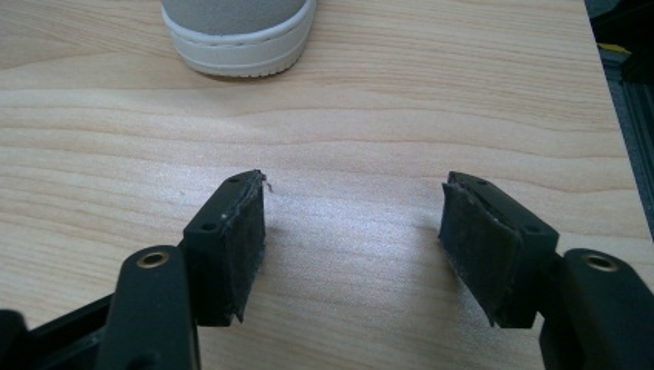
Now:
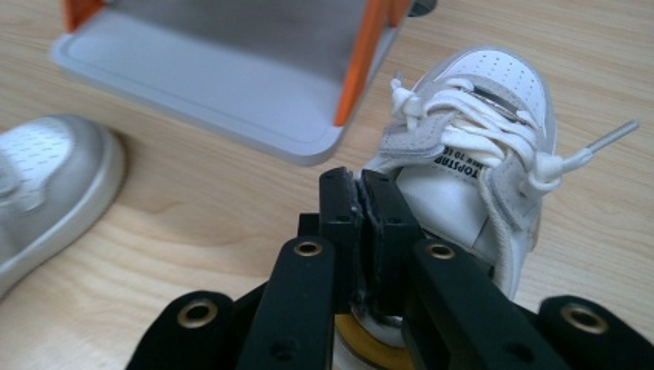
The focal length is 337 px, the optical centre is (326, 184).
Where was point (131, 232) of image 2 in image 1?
out of view
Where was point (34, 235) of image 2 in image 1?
out of view
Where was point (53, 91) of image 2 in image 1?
out of view
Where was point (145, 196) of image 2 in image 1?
out of view
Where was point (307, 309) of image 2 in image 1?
on the gripper
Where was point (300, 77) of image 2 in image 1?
out of view
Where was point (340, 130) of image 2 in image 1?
out of view
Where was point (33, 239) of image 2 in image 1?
out of view
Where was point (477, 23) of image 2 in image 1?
out of view
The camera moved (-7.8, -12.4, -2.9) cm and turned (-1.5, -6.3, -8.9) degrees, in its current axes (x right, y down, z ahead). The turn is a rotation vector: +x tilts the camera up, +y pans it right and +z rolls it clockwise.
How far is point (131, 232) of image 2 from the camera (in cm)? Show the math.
Match in image 1: out of view, so can't triangulate
Depth by eye ≈ 19.9 cm
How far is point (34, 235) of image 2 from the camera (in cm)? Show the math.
Match in image 1: out of view, so can't triangulate
Depth by eye ≈ 17.3 cm
